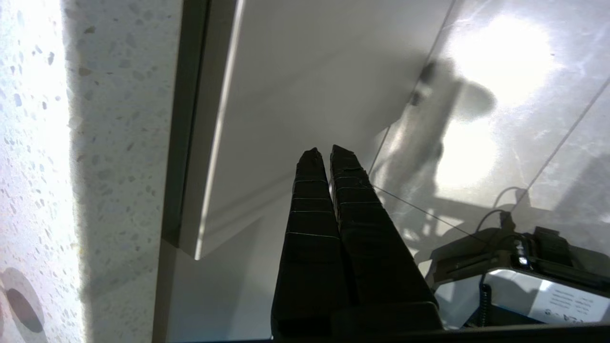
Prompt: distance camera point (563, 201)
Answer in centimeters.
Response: 73.5 centimeters

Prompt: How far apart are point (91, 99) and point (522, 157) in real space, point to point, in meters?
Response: 0.891 meters

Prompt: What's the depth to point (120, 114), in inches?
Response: 4.8 inches

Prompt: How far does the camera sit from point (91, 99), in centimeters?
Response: 11.2 centimeters

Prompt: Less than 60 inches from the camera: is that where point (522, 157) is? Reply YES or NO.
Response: YES

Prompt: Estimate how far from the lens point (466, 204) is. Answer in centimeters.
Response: 88.5 centimeters

